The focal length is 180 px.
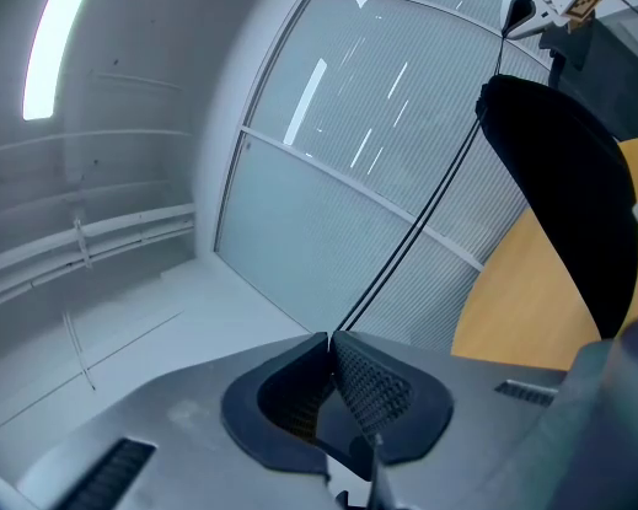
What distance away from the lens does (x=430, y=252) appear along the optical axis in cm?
84.4

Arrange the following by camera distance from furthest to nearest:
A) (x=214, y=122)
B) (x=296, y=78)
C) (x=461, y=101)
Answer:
(x=214, y=122) → (x=296, y=78) → (x=461, y=101)

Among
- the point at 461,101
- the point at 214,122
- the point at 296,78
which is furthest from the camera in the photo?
the point at 214,122

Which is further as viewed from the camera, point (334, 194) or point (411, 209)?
point (334, 194)

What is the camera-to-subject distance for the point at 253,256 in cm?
138.6

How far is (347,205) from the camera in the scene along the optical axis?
3.134 feet

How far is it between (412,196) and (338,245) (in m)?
0.475

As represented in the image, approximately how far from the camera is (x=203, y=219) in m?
1.516

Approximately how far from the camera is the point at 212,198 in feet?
4.531

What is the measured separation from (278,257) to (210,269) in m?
0.906

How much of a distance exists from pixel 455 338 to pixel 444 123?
0.947 meters

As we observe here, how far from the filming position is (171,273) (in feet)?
4.875

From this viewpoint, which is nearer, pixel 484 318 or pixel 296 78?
pixel 484 318

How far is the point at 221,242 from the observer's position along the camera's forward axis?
1.515m

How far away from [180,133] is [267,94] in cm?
90.4

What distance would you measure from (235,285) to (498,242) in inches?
74.15

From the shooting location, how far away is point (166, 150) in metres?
1.452

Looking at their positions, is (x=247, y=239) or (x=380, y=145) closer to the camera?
(x=380, y=145)

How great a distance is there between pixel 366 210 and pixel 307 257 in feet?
1.553

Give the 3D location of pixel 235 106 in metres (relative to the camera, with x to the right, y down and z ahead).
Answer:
(-0.600, -1.037, 1.020)

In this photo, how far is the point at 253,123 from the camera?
102.0 centimetres

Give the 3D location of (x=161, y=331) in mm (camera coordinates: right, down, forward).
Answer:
(-1138, 567, 1079)

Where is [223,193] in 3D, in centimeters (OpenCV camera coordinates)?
(-74.0, -46.4, 129.5)
